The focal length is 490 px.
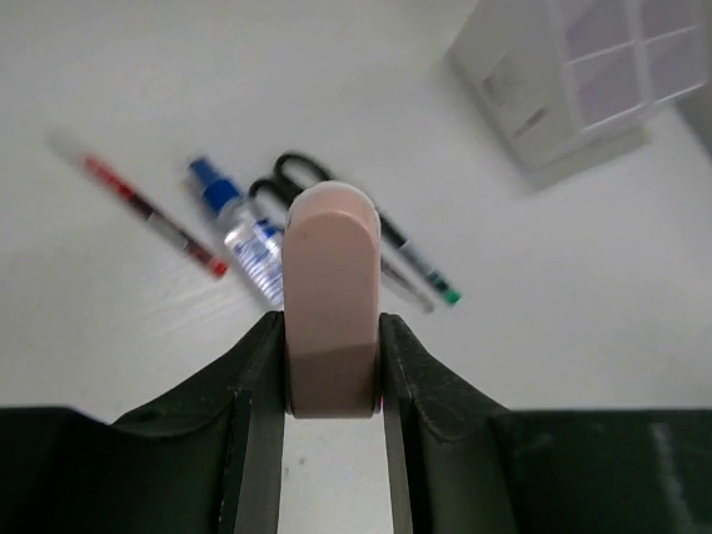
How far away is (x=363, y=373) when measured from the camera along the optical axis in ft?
0.31

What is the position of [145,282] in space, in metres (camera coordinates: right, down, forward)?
(-0.130, 0.009, 0.303)

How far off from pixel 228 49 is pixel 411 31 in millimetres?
173

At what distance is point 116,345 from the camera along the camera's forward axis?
286 millimetres

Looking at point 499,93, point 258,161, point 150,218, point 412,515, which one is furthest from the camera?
point 499,93

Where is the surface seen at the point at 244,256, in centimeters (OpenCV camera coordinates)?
(-7.1, -0.6, 31.4)

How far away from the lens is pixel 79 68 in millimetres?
335

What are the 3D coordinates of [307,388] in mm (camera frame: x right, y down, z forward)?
(-9, 22, 88)

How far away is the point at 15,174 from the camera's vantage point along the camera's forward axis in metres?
0.30

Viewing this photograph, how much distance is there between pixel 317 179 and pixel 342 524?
0.763 ft

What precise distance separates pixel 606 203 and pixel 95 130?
433 millimetres

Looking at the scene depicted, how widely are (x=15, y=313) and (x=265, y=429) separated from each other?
277 millimetres

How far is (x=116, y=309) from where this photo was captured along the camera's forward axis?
292 mm

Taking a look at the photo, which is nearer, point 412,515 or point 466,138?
point 412,515

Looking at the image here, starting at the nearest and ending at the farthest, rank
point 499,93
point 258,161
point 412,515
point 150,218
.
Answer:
point 412,515 → point 150,218 → point 258,161 → point 499,93

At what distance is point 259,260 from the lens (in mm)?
310

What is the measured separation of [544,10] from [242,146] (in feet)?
0.80

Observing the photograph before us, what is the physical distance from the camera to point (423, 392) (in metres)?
0.09

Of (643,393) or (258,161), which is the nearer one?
(258,161)

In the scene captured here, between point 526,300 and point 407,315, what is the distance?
107mm

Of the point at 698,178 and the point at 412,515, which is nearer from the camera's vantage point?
the point at 412,515

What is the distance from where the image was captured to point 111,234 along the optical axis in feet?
1.00

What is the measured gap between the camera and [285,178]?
0.35 m
